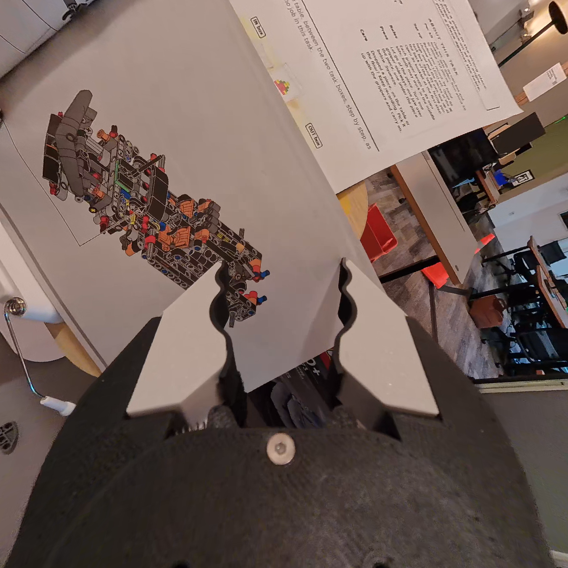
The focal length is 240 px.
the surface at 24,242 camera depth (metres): 0.153
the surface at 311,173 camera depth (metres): 0.145
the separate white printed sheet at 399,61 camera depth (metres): 0.163
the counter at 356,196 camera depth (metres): 0.152
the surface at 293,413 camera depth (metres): 0.310
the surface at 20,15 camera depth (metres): 0.125
